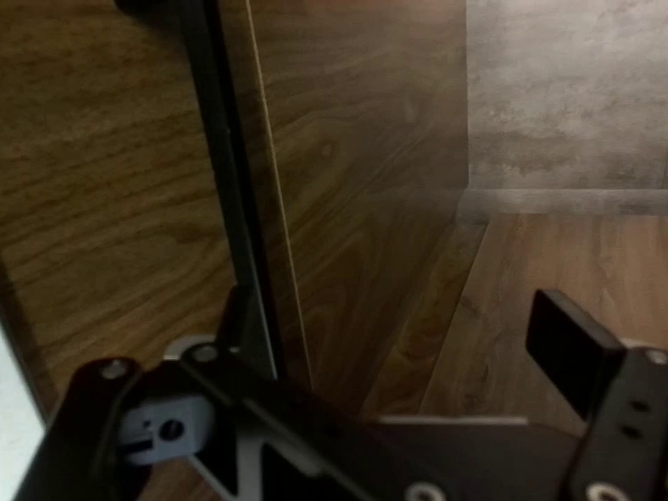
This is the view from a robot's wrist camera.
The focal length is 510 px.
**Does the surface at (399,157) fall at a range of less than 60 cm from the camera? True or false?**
true

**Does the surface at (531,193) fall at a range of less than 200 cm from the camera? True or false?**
true

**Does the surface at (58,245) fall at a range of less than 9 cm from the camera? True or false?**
false

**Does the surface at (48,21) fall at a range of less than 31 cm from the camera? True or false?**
true

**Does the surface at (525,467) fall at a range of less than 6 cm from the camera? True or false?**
false

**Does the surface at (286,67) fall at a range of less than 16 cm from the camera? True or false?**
false

